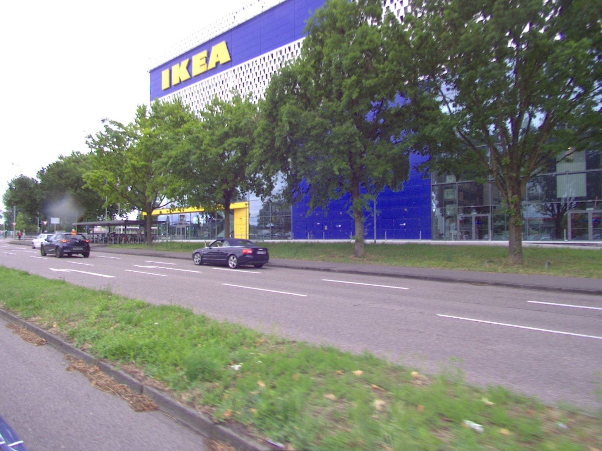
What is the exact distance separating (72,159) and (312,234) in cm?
5443

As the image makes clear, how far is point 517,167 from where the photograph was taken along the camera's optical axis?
699 inches

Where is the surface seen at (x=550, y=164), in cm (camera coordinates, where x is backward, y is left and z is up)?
(-1829, -1174, 278)

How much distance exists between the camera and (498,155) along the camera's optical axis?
18.5 meters

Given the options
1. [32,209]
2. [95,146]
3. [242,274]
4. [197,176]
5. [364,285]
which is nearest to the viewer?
[364,285]

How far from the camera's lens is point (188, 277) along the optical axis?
12.8 m

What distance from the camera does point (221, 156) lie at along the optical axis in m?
29.4

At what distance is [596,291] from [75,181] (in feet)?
179

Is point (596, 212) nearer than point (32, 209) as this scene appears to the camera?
Yes

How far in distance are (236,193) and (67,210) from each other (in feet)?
97.7

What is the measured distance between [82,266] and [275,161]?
1094 centimetres

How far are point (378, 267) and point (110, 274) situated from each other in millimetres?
11650

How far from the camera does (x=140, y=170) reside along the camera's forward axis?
112ft

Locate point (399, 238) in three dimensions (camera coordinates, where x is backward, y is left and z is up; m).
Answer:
(-37.83, -9.69, -1.26)

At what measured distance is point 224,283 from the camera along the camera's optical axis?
11.2 m

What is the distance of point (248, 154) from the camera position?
24.1 meters

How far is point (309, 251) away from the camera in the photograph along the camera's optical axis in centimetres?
2713

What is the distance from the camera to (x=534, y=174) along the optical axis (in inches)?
710

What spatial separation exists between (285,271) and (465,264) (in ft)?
29.1

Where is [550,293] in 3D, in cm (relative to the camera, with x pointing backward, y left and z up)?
(-1108, -710, -190)

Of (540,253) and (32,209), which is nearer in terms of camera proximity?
(540,253)

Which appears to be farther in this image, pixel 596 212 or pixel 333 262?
pixel 596 212

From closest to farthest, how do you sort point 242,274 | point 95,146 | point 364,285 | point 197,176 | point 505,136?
1. point 364,285
2. point 242,274
3. point 505,136
4. point 197,176
5. point 95,146
